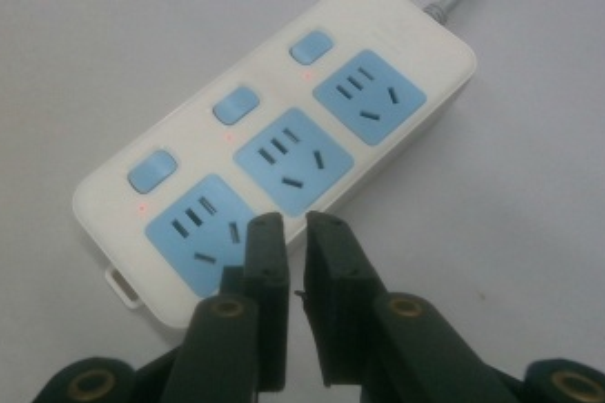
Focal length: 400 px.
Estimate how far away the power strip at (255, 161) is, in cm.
16.3
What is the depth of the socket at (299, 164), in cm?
15.5
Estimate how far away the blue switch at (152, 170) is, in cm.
14.7
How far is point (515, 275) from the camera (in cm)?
16.4
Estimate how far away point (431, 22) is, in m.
0.169
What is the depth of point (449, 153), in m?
0.181
